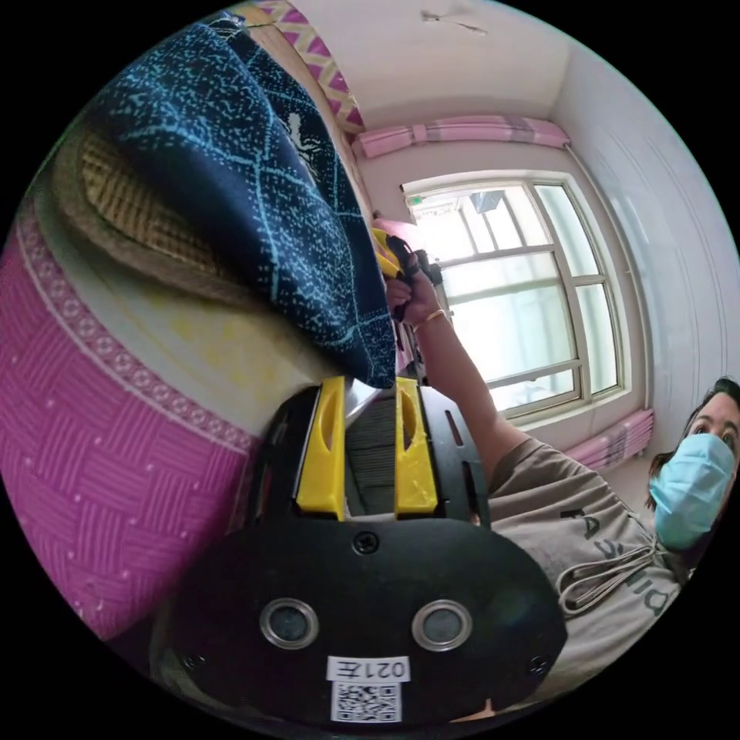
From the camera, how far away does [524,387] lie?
1.620 m

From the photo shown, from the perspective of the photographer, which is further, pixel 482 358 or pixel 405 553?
pixel 482 358

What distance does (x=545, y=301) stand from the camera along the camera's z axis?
56.74 inches

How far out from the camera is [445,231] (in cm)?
154.0

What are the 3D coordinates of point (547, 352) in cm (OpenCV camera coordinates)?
(152.3, -20.6, 151.3)

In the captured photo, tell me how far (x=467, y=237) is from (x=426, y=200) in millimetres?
495

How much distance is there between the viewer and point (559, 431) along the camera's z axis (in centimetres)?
144.1

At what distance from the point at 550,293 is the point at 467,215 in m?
0.986

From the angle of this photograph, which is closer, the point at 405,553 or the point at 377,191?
the point at 405,553

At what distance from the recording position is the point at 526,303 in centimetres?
149.5

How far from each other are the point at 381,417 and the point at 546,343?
155.0 cm

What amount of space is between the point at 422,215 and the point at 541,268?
44.63 inches

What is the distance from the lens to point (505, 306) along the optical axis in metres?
1.548

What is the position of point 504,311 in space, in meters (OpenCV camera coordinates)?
(1.095, -0.534, 1.557)

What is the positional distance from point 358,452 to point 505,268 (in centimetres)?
194.2

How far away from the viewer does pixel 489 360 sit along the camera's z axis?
64.86 inches

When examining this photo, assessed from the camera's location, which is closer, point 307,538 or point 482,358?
point 307,538

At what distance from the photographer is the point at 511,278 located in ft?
4.885

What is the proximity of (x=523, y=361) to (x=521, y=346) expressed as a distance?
0.133 meters

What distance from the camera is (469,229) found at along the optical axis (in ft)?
4.879

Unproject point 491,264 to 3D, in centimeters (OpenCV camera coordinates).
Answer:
(99.3, -93.5, 150.8)
